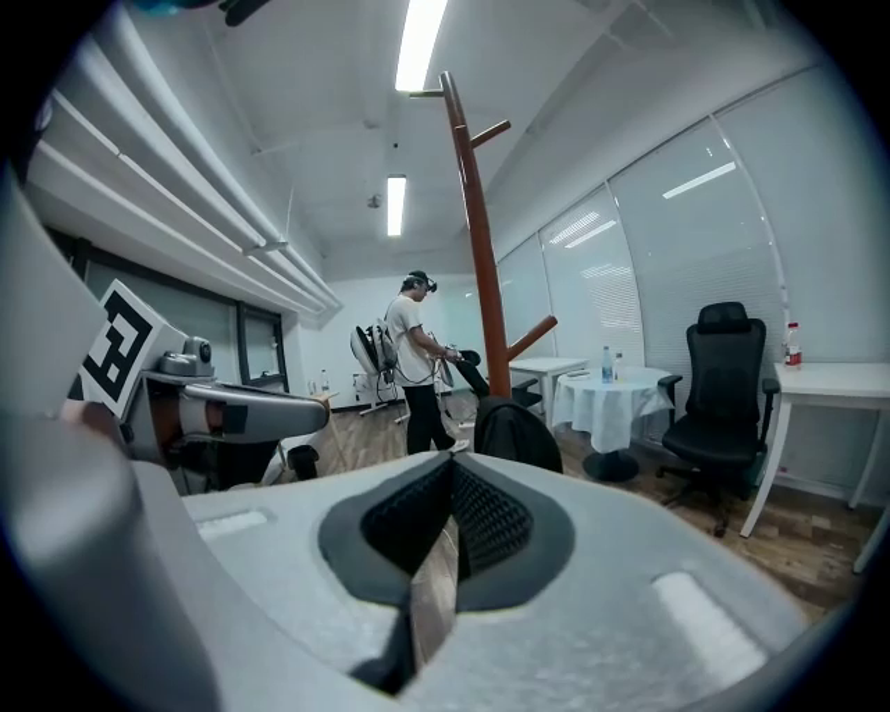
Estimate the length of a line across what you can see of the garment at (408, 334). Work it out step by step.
True span: about 70.5 cm
Edges: (402, 295), (416, 384)
Span in pixels = sqrt((416 - 402)^2 + (384 - 295)^2) = 90 px
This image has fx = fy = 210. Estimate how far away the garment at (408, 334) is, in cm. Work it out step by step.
Depth = focal length * true span / span in pixels = 210 * 70.5 / 90 = 164.5 cm
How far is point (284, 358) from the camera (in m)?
2.579
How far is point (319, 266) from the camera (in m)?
3.482
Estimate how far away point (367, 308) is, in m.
3.837
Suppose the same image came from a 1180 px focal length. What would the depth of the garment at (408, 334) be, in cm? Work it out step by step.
Depth = focal length * true span / span in pixels = 1180 * 70.5 / 90 = 924.3 cm
